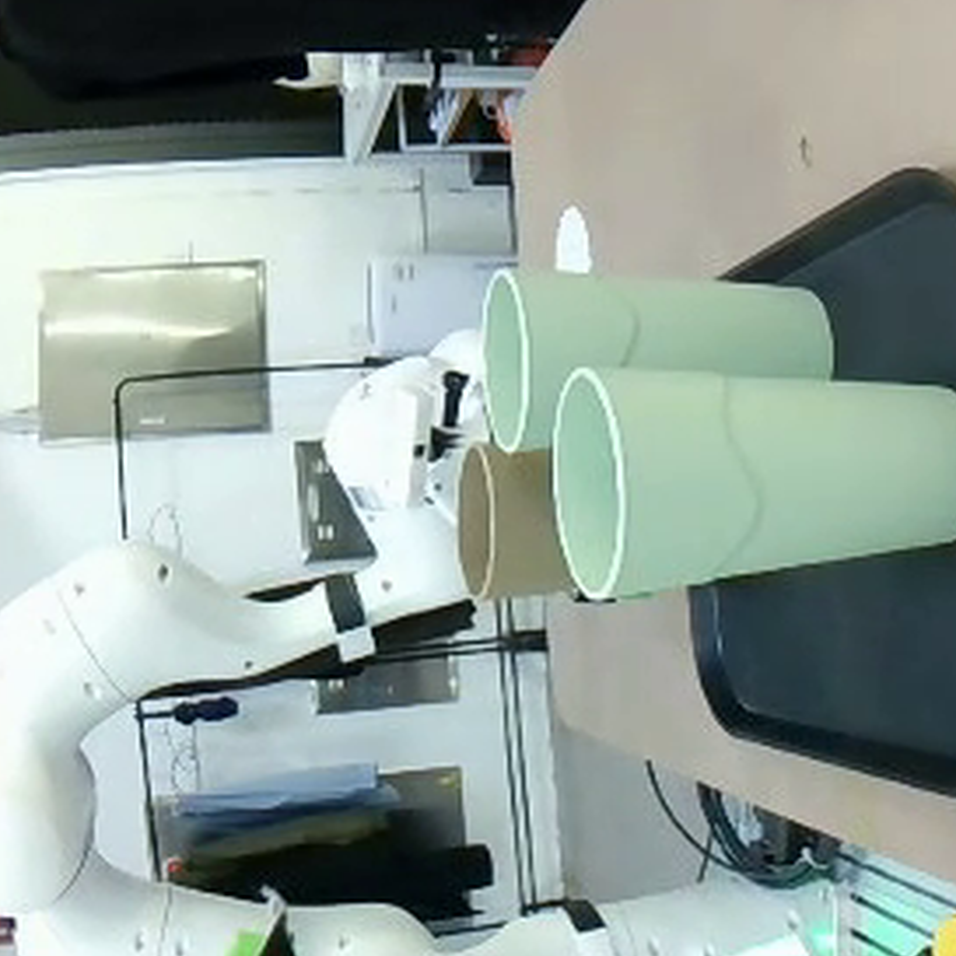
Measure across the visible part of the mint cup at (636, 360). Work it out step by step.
True span ≈ 16.7 cm
Edge pixels: (488, 360), (831, 360)
Apparent span = 831 − 488 = 343 px
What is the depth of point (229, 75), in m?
2.42
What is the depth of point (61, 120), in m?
3.98
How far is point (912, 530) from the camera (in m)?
0.50
